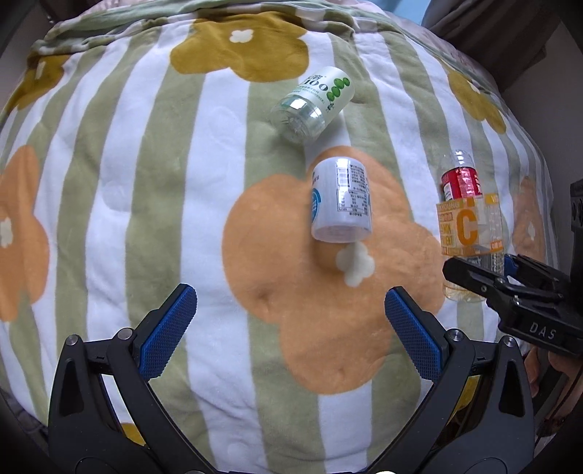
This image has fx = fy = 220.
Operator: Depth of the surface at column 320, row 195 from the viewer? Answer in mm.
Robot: Approximately 201mm.
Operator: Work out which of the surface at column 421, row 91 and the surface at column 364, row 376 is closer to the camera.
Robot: The surface at column 364, row 376.
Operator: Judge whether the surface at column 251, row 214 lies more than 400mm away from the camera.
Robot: Nope.
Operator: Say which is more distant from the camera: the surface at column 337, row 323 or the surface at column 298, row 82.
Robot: The surface at column 298, row 82.
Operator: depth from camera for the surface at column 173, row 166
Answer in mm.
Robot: Approximately 215mm.
